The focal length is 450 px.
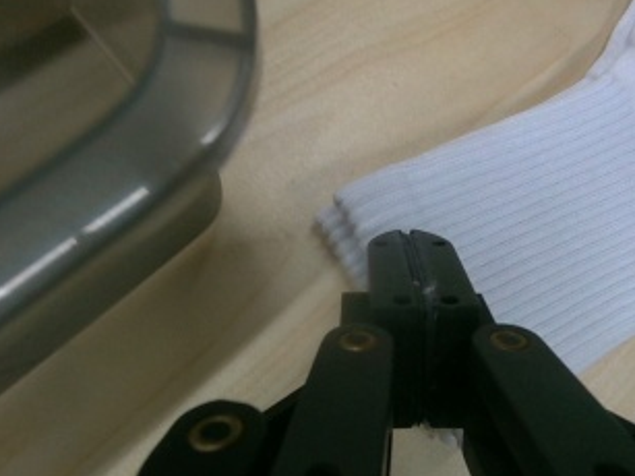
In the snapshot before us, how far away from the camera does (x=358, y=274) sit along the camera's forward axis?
125mm

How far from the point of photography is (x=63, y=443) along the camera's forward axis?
113 mm

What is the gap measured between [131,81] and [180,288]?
0.058 metres

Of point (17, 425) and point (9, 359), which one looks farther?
point (17, 425)

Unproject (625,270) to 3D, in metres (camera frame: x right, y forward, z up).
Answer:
(0.099, 0.134, -0.010)

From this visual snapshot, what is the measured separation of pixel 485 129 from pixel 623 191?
2.04 inches

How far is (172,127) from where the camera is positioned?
0.147 feet

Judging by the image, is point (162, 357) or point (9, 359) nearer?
point (9, 359)

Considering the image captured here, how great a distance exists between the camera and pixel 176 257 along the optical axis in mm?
121

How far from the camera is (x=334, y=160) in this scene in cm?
13.0

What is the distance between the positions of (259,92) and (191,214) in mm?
47

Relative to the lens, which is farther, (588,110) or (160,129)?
(588,110)

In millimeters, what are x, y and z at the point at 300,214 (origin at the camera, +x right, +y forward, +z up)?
(-4, 126, 7)

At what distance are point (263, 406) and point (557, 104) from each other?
0.129m

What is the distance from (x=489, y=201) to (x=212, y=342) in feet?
0.291

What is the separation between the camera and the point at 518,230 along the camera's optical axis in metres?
0.132

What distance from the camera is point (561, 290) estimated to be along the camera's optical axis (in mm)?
130

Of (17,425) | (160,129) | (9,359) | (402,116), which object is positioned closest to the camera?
(160,129)

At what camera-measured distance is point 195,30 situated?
0.152 ft

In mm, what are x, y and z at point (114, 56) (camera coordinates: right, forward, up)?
(-54, 127, 49)

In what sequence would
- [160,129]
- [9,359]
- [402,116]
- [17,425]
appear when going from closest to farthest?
[160,129] → [9,359] → [17,425] → [402,116]

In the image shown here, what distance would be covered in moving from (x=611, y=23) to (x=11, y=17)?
18.1 cm

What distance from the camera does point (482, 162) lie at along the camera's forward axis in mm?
134
